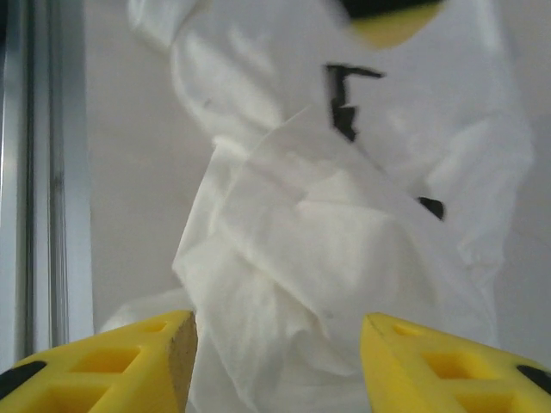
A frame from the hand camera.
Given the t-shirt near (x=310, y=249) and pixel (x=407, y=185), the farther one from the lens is pixel (x=407, y=185).
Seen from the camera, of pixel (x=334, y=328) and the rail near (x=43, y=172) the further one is the rail near (x=43, y=172).
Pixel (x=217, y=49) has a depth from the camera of 27.9 centimeters.
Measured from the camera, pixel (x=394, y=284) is 15.6 centimeters away.
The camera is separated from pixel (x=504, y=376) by 6.1 centimeters.
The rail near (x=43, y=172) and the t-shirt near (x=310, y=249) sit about 17.9 centimeters from each other.
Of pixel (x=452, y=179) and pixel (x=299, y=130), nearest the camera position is pixel (x=299, y=130).
